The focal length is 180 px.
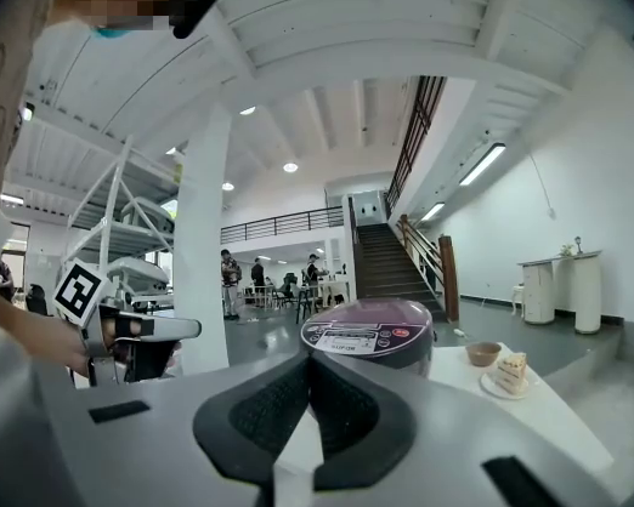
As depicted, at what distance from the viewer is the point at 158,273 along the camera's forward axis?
1.004 metres

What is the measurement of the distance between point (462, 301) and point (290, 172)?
7657mm

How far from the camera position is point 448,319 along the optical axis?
2282mm

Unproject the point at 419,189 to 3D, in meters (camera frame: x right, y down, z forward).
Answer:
(1.973, -1.243, 3.195)

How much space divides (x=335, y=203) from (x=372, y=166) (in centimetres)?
215.8

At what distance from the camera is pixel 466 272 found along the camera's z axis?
358.7 centimetres

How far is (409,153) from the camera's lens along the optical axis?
11.619ft

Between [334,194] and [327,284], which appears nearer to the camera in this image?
[327,284]

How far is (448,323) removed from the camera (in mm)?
2239

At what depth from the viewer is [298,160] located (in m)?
7.652

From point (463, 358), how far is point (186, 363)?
4.844ft

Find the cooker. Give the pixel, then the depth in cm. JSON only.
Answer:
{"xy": [369, 325], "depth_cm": 27.4}

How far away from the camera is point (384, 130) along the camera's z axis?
612.1cm

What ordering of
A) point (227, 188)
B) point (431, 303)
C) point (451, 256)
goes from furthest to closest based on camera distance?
point (227, 188) > point (431, 303) > point (451, 256)

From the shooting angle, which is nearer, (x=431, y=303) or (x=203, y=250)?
(x=203, y=250)

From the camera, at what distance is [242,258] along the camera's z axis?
25.189ft

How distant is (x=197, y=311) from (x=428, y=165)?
346.6cm

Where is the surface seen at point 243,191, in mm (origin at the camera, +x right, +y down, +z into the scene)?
(-3424, -2955, 8047)
